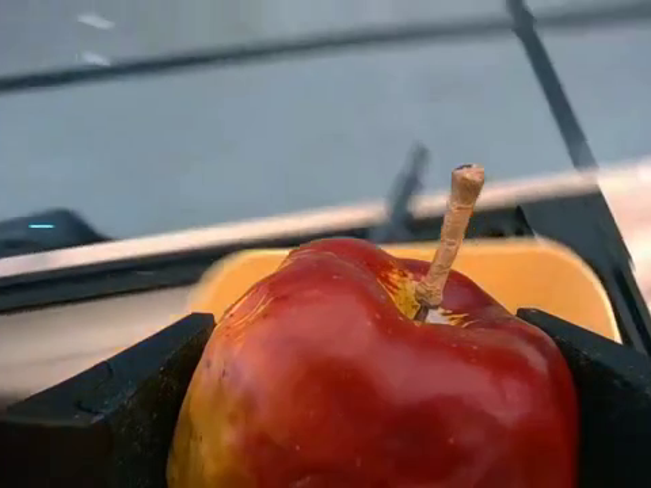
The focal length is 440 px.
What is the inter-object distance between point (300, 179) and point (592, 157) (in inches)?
30.73

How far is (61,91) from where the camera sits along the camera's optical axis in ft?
4.219

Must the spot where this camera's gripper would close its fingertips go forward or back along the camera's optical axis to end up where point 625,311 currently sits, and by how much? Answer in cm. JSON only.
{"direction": "forward", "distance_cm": 16.2}

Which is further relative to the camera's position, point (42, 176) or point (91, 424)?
point (42, 176)

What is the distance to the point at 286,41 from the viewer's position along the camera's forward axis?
1.364 m

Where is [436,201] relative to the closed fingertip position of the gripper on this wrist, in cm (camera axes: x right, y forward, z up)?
(6.3, 18.8, 4.8)

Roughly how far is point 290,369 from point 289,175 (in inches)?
43.63

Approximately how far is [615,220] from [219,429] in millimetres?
321

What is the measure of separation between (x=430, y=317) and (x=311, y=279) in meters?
0.027

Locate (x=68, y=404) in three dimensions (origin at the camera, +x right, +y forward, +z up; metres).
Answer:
(-0.036, 0.062, -0.023)

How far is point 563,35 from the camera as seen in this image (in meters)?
1.331

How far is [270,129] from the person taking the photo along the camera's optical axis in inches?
47.82

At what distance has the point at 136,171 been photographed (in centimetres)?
117.3

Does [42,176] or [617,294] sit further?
[42,176]

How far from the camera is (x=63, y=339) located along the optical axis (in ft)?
0.918

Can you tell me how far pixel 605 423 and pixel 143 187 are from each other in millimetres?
1213

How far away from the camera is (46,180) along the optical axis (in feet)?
3.847

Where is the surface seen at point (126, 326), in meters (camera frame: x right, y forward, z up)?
(-0.128, 0.283, -0.053)

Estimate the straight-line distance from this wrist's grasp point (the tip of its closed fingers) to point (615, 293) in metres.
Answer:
0.240

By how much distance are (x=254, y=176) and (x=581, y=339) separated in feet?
3.652

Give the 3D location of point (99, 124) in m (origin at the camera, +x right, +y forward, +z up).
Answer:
(-0.639, 1.242, 0.339)

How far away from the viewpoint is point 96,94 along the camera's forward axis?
128.3 centimetres

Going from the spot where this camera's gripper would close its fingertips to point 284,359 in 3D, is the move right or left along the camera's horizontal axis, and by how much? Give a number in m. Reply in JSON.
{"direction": "left", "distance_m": 0.018}

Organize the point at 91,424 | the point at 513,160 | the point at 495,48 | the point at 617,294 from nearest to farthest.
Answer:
the point at 91,424 → the point at 617,294 → the point at 513,160 → the point at 495,48

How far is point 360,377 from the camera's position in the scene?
0.064 m

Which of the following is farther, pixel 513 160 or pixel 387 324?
pixel 513 160

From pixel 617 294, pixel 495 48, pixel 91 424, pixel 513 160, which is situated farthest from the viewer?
pixel 495 48
